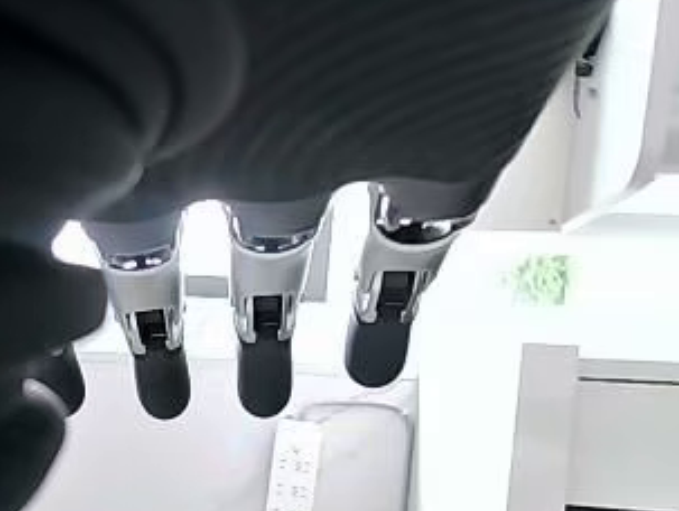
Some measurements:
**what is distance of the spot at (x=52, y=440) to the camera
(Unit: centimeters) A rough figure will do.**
Around 7 centimeters.

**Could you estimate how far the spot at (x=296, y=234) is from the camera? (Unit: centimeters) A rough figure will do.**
I'd estimate 12 centimeters.

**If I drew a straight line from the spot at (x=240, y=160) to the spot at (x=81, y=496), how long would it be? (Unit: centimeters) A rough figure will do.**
About 77 centimeters, straight-line.

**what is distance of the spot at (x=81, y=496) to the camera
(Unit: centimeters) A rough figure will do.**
About 74 centimeters from the camera.

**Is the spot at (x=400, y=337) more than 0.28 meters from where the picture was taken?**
no

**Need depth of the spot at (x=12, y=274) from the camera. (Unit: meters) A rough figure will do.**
About 0.06 meters from the camera.

